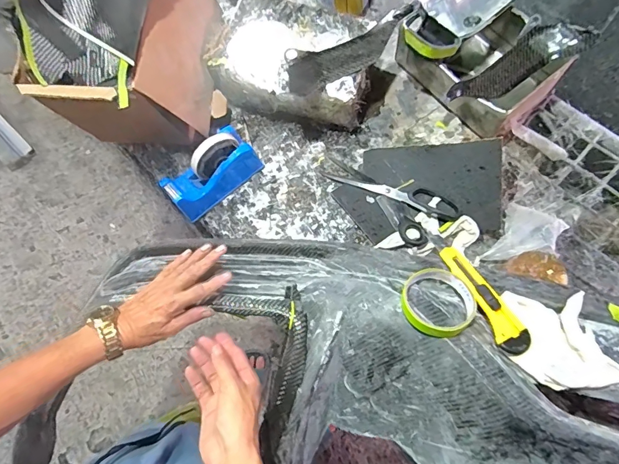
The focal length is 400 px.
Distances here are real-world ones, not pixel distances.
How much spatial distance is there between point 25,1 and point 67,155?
1149mm

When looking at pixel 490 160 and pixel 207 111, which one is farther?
pixel 207 111

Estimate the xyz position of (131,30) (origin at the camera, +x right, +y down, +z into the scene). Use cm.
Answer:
(-27.2, -30.8, 60.6)

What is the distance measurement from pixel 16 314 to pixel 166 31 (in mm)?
1341

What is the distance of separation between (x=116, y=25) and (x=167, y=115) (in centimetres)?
15.1

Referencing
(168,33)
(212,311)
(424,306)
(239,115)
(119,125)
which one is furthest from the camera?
(239,115)

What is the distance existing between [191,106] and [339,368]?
17.78 inches

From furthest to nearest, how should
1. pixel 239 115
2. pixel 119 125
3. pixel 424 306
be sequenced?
pixel 239 115 > pixel 119 125 > pixel 424 306

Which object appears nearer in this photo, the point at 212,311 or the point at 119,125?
the point at 212,311

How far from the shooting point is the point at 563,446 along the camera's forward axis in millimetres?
412

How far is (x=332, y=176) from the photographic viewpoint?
27.68 inches

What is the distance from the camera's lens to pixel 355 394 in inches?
19.78

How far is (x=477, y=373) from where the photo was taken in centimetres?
43.8

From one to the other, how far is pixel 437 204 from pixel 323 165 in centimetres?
20.7

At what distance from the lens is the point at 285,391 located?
1.568ft

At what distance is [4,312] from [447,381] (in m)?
1.601

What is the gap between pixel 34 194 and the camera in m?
1.542

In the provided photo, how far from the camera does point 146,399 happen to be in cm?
134.3

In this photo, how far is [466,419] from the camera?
1.457 feet

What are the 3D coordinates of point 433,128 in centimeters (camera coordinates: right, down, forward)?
(21.0, -17.5, 67.2)

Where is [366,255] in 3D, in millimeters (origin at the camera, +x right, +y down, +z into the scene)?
(79, 32, 543)

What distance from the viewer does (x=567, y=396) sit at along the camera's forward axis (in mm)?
586

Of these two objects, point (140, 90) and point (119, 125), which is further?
point (119, 125)
